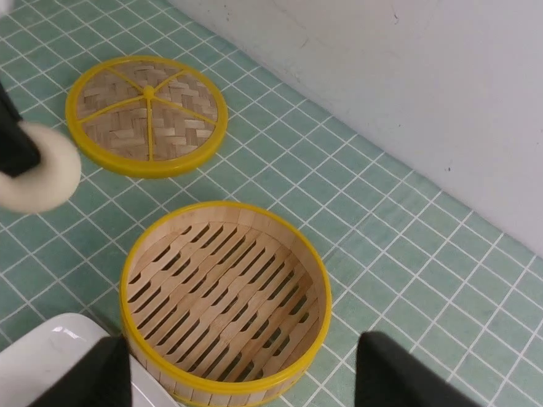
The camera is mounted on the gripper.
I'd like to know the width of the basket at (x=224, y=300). Approximately 22.9 cm.
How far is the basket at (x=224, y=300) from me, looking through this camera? About 61.5 cm.
